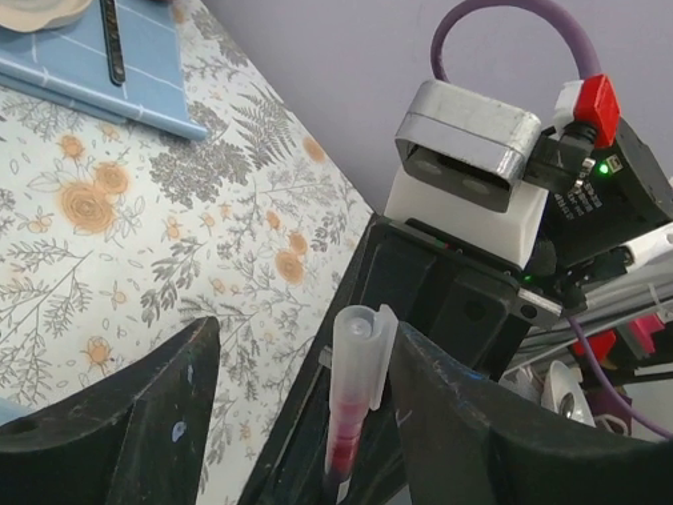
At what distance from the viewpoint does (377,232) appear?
208 millimetres

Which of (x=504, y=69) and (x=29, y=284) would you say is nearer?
(x=29, y=284)

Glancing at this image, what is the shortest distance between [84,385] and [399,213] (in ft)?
0.81

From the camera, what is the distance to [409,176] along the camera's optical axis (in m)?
0.20

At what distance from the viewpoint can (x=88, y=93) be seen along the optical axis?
16.59 inches

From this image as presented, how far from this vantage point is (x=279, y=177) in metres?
0.62

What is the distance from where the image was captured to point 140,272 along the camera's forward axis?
407 millimetres

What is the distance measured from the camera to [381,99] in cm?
71.8

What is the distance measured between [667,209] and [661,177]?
2.3cm

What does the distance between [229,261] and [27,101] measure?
21.2cm

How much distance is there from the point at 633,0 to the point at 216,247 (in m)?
0.52

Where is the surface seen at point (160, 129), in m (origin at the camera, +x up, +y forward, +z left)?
(0.119, 0.499, 0.170)

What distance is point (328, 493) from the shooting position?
0.619ft

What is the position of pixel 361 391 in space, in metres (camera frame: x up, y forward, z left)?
(-0.038, 0.144, -0.007)

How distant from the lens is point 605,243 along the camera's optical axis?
0.25 meters

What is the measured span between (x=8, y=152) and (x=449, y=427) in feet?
1.29

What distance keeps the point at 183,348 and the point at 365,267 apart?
0.11 meters

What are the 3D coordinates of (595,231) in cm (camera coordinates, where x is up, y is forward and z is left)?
(1.0, 24.4, -11.8)

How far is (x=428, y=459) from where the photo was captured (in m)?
0.10

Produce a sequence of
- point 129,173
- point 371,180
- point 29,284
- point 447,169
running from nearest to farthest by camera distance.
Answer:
point 447,169
point 29,284
point 129,173
point 371,180

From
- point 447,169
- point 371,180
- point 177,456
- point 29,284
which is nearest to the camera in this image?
point 177,456

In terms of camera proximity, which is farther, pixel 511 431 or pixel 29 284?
pixel 29 284

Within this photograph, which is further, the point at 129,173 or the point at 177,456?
the point at 129,173
